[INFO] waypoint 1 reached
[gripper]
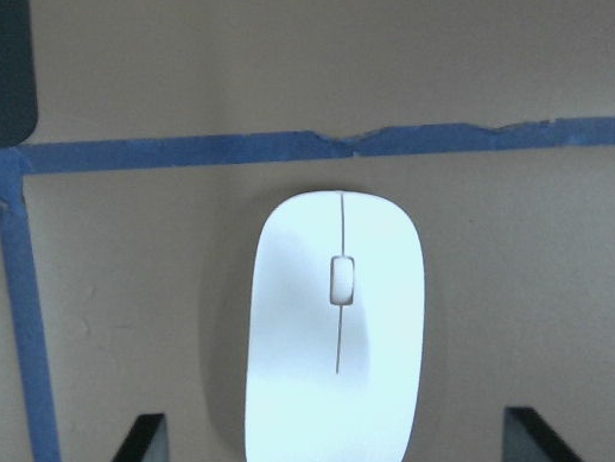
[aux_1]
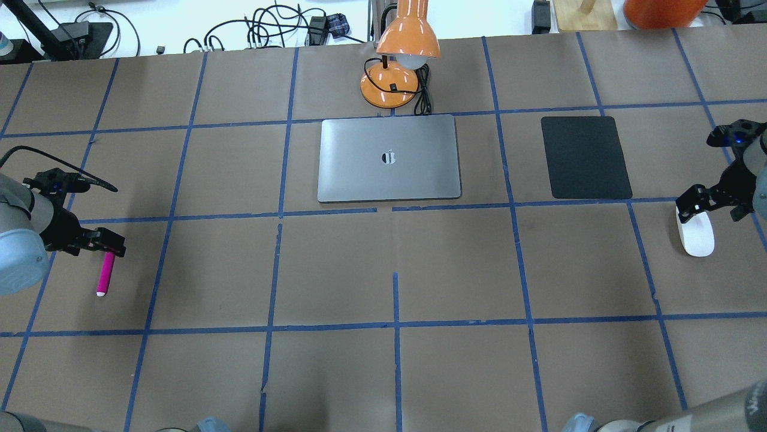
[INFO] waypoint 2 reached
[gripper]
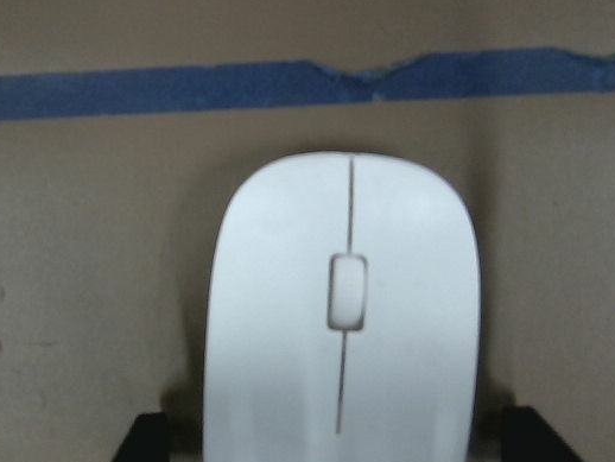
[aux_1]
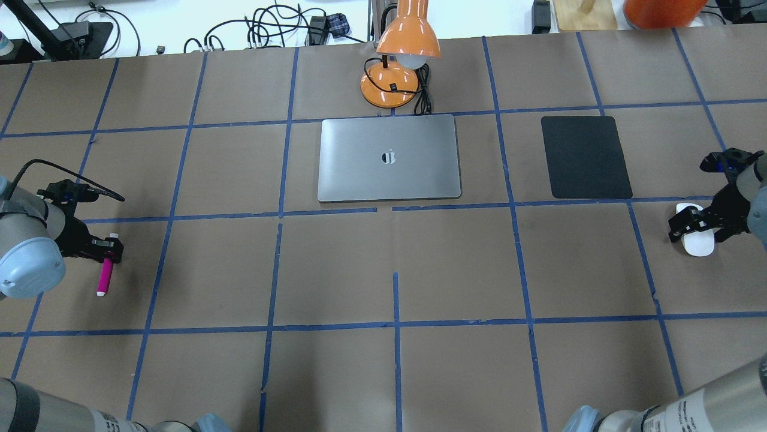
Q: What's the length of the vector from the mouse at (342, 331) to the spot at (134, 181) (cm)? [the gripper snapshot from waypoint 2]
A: 6.1 cm
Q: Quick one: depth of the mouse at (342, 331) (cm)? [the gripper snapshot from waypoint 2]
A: 13.0 cm
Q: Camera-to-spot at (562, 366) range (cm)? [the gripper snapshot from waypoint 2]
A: 14.4 cm
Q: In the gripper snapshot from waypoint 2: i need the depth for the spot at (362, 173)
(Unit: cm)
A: 12.5 cm
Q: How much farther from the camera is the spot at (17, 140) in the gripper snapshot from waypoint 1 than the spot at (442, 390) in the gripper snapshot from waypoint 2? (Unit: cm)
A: 4.4 cm
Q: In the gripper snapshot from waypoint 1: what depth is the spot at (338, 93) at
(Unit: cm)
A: 18.5 cm
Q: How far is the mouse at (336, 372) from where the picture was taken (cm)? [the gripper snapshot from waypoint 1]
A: 19.9 cm
